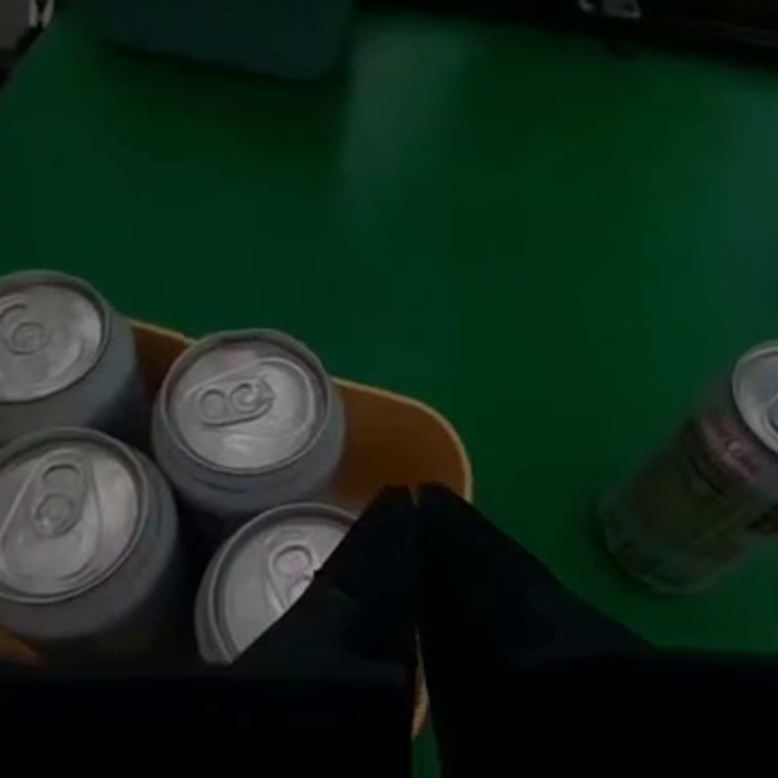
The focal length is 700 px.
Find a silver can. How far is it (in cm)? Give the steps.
Pixel: (266, 562)
Endpoints: (197, 635), (327, 505)
Span in the image = √((327 - 197)² + (635 - 505)²) = 184 px
Physical span ≈ 5.2 cm
Distance from the camera = focal length × physical span / span in the image = 700 × 5.2 / 184 = 19.8 cm
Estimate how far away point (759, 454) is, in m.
0.23
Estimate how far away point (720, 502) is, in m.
0.25
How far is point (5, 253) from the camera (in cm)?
42.3
